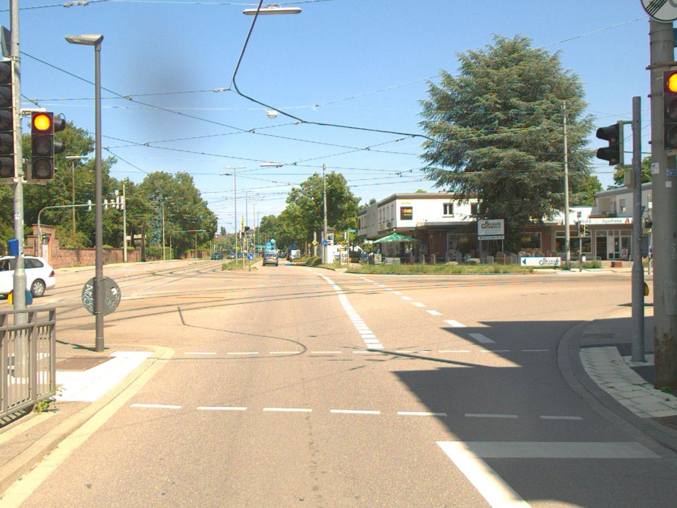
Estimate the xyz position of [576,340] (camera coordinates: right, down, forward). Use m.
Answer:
(4.03, 1.40, 13.01)

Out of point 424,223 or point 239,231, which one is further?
point 424,223

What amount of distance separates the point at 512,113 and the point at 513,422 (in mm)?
56438

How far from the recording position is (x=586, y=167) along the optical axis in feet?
205

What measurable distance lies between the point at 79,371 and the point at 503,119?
58.0 m

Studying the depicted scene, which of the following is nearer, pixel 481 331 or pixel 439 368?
pixel 439 368

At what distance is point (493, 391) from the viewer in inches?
342

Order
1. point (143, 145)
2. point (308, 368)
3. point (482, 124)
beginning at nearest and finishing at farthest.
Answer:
point (308, 368) → point (143, 145) → point (482, 124)

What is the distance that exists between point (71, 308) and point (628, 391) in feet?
54.5

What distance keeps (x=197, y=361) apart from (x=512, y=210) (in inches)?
2234

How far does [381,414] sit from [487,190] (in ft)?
186

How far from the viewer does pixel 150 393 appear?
330 inches

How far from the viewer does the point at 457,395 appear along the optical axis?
845 cm

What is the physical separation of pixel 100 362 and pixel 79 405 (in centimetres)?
308

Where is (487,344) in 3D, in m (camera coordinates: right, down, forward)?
(2.47, 1.42, 12.65)

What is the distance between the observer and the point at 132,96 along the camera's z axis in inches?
780

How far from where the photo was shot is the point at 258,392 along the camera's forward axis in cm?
851

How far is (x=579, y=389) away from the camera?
347 inches

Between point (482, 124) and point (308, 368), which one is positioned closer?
point (308, 368)

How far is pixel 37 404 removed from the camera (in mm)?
7021

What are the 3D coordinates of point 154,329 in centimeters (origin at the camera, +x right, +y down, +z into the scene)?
(-369, 145, 1498)

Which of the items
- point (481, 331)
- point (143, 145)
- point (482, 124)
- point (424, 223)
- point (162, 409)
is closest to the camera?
point (162, 409)

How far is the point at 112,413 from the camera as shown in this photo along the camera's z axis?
7.24 metres
